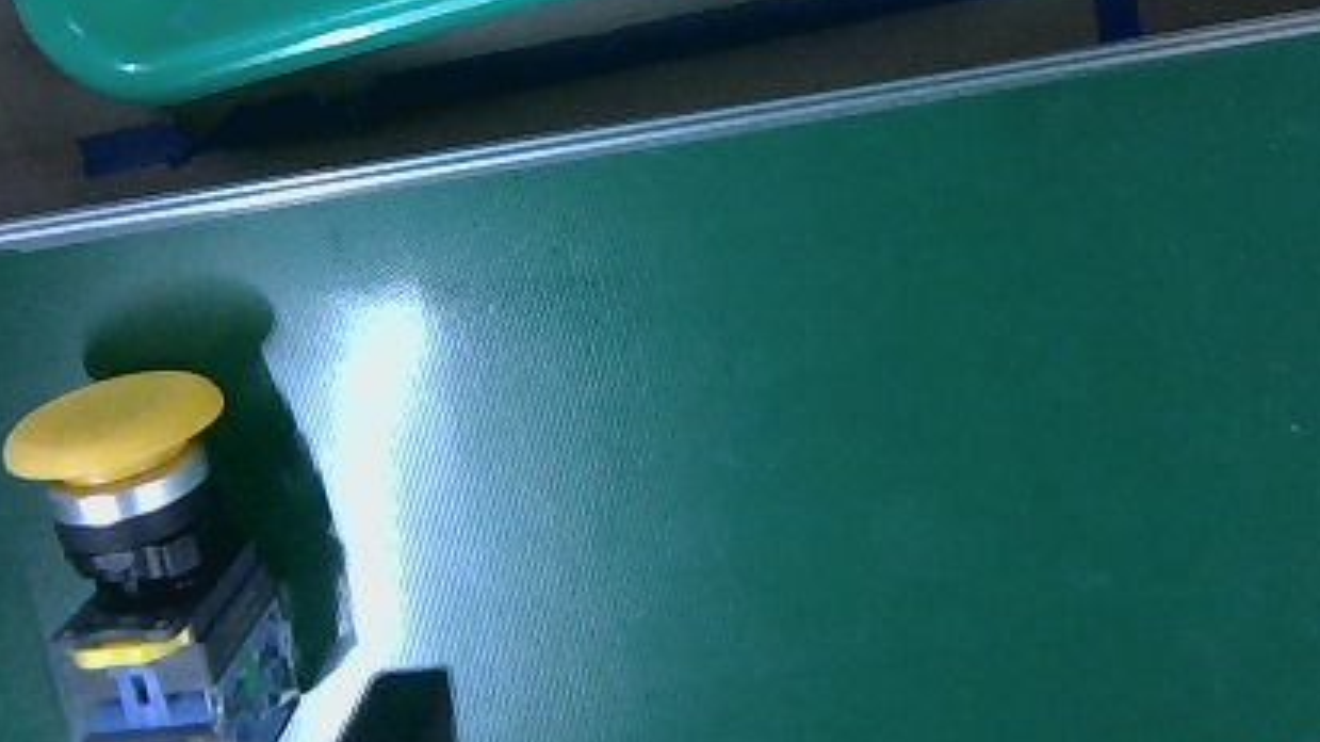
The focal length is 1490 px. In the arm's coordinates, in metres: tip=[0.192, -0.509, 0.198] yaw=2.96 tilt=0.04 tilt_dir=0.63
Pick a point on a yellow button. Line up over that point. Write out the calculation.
Yellow button: pixel (116, 430)
Spot straight below the gripper: (868, 353)
Error right in the picture ≈ -0.142 m
Error up in the picture ≈ -0.008 m
Picture right, in the arm's axes = (cos(yaw), sin(yaw)) = (cos(2.96), sin(2.96)) = (-0.984, 0.181)
Picture up, in the arm's axes = (-sin(yaw), cos(yaw)) = (-0.181, -0.984)
Move = error right × picture right + error up × picture up = -0.142 × (-0.984, 0.181) + (-0.008) × (-0.181, -0.984) = (0.141, -0.018) m
Target = tip + move = (0.192, -0.509) + (0.141, -0.018) = (0.333, -0.527) m
Distance to move = √(0.141² + (-0.018)²) = 0.142 m
Lined up already (within 0.02 m)? 0.142 ≥ 0.02, so no
